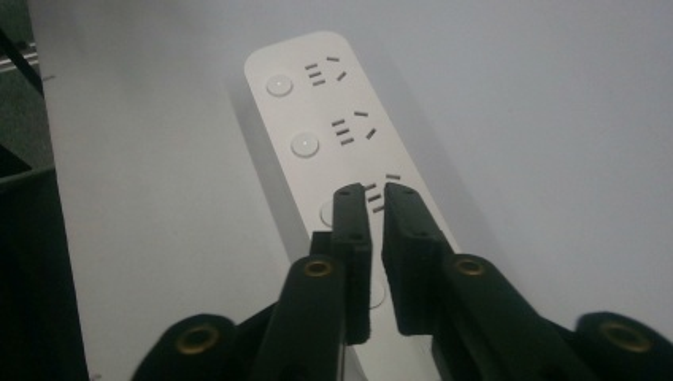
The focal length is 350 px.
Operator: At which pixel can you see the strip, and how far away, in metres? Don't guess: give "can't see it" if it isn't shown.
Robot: (x=334, y=143), 0.19 m
